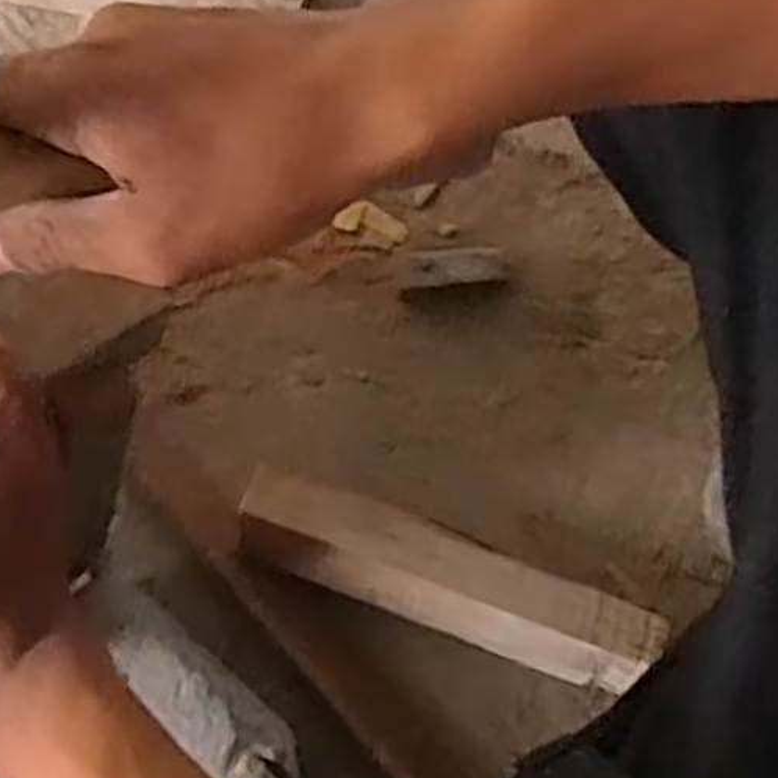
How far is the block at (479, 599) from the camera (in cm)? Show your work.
Opposite edges: (239, 501), (650, 664)
Real size: about 25.0 cm
Size in pixels = sqrt((650 - 239)^2 + (664 - 501)^2) = 442 px
Focal length: about 1200 px
Depth = focal length * real size / size in pixels = 1200 * 25.0 / 442 = 67.9 cm
